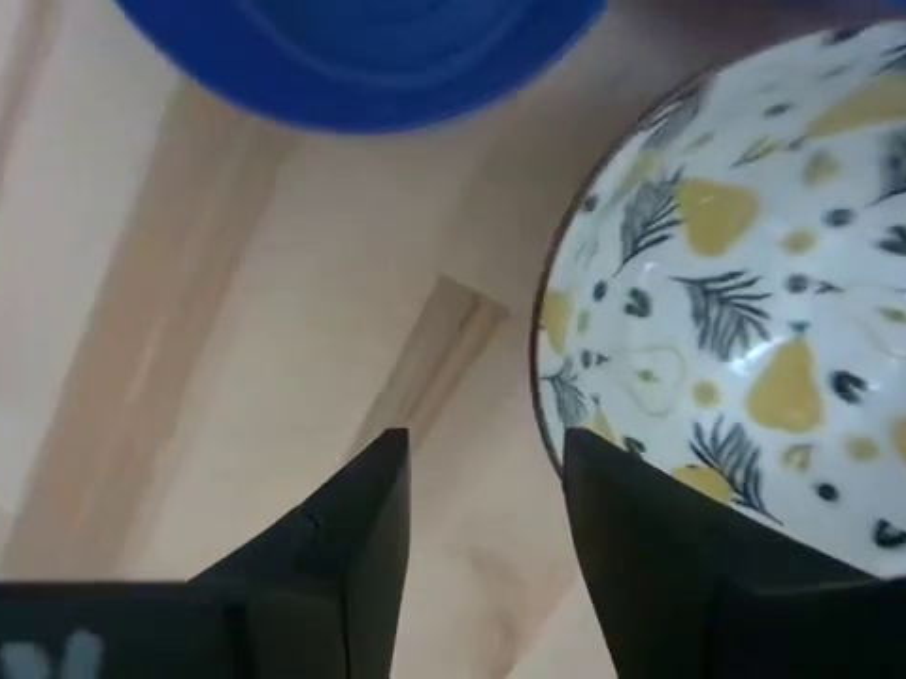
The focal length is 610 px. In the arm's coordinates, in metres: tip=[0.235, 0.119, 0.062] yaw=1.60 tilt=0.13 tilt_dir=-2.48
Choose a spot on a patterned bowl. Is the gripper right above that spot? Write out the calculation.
Patterned bowl: at (806, 321)
Where the gripper would land: (484, 350)
Error right in the picture ≈ 0.086 m
Error up in the picture ≈ 0.010 m
Picture right, in the arm's axes = (cos(yaw), sin(yaw)) = (cos(1.60), sin(1.60)) = (-0.029, 1.000)
Picture up, in the arm's axes = (-sin(yaw), cos(yaw)) = (-1.000, -0.029)
Move = error right * picture right + error up * picture up = 0.086 * (-0.029, 1.000) + 0.010 * (-1.000, -0.029) = (-0.012, 0.086) m
Target = tip + move = (0.235, 0.119) + (-0.012, 0.086) = (0.223, 0.205) m
Distance to move = sqrt((-0.012)^2 + 0.086^2) = 0.087 m
Lined up (within 0.02 m)? 0.087 >= 0.02, so no
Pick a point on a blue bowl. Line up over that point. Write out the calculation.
Blue bowl: at (359, 57)
Where the gripper would land: (484, 350)
Error right in the picture ≈ -0.034 m
Error up in the picture ≈ 0.077 m
Picture right, in the arm's axes = (cos(yaw), sin(yaw)) = (cos(1.60), sin(1.60)) = (-0.029, 1.000)
Picture up, in the arm's axes = (-sin(yaw), cos(yaw)) = (-1.000, -0.029)
Move = error right * picture right + error up * picture up = -0.034 * (-0.029, 1.000) + 0.077 * (-1.000, -0.029) = (-0.076, -0.036) m
Target = tip + move = (0.235, 0.119) + (-0.076, -0.036) = (0.159, 0.083) m
Distance to move = sqrt((-0.076)^2 + (-0.036)^2) = 0.084 m
Lined up before moving (within 0.02 m)? 0.084 >= 0.02, so no
